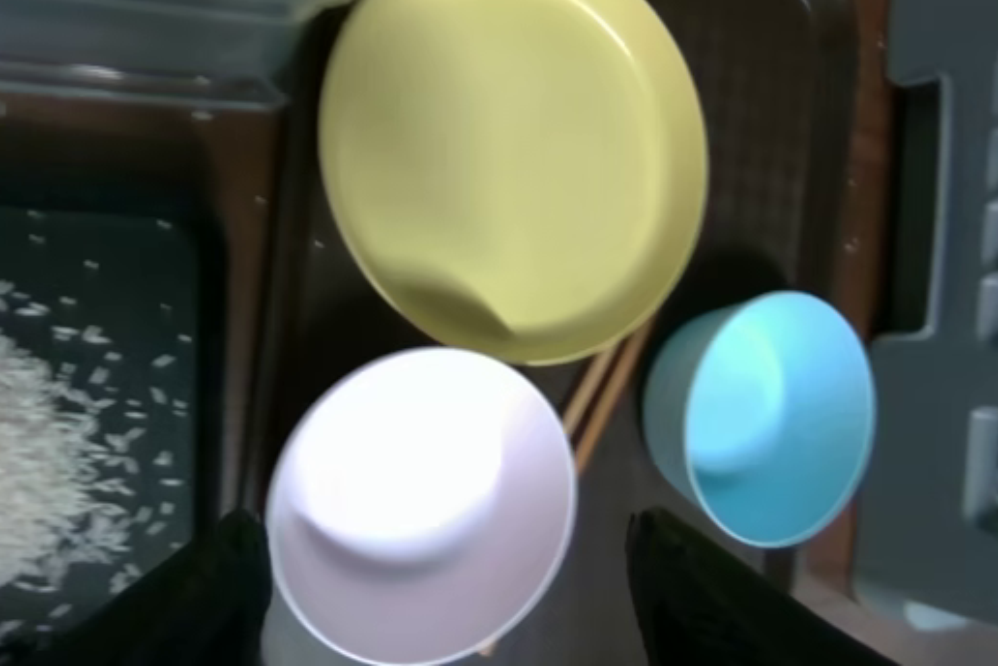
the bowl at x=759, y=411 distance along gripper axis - 216 mm.
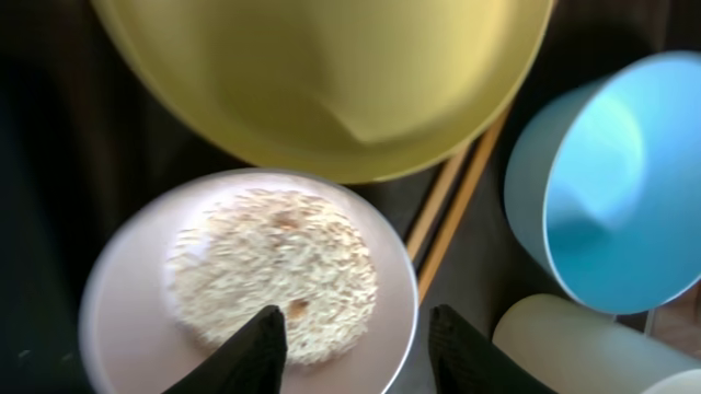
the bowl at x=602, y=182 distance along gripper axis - 121 mm.
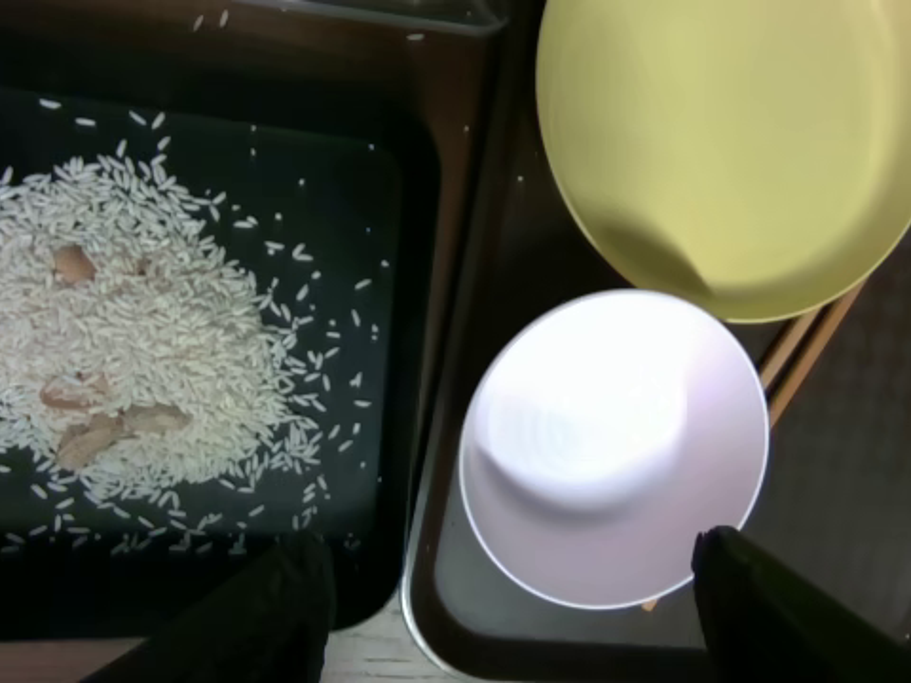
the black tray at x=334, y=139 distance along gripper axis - 169 mm.
